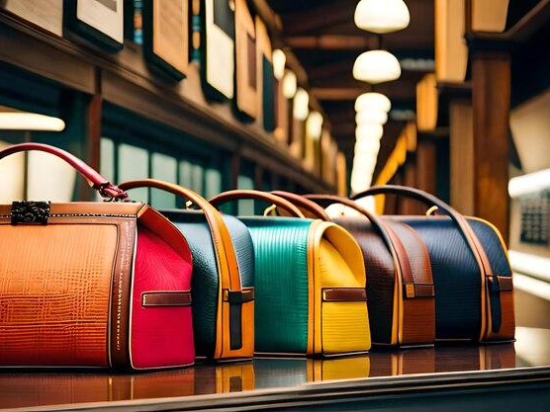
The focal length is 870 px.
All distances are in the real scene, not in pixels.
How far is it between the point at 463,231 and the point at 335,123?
5.30 m

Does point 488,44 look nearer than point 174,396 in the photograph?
No

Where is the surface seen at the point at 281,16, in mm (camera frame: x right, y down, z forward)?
(34, -1017, 4641)

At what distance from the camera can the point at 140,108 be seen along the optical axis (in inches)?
108

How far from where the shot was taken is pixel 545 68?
4.22m

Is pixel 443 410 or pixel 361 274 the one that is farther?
pixel 361 274

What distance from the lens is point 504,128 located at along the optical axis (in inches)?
172

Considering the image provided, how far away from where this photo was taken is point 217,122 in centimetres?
348

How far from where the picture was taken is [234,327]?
1.56 meters

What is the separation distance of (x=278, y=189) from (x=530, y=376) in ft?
12.2

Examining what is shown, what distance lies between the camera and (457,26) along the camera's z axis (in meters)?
4.70

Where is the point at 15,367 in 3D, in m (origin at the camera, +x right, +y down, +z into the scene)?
(-0.42, 0.26, 1.38)

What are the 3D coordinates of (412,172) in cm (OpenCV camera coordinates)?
(152, -37, 957)

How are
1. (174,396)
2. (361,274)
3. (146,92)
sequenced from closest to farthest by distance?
(174,396), (361,274), (146,92)

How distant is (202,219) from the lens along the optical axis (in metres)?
1.63

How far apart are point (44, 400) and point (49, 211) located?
42 cm

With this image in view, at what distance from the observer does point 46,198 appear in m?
2.14

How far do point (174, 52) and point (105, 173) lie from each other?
1.66ft

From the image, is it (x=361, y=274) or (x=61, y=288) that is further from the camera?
(x=361, y=274)

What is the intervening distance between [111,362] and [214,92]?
192cm

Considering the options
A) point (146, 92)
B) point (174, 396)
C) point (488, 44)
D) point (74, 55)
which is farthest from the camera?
point (488, 44)

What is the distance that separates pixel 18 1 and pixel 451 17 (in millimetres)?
3250

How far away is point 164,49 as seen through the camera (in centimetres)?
268
